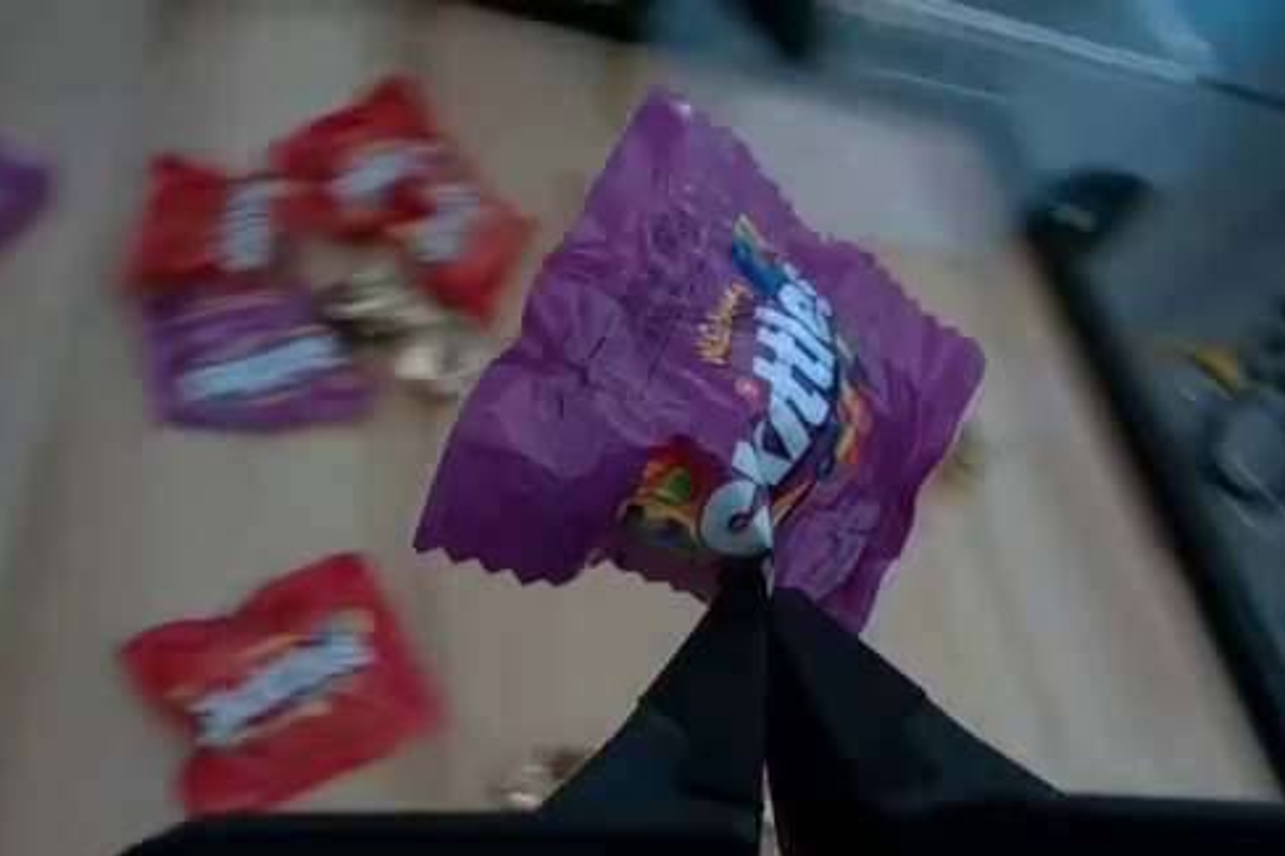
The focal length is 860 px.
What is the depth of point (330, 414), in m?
0.34
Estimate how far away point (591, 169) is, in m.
0.46
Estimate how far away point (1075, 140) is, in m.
0.46
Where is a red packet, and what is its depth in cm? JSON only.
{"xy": [288, 683], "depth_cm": 27.1}
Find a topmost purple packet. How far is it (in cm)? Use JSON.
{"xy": [714, 409], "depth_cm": 9.8}
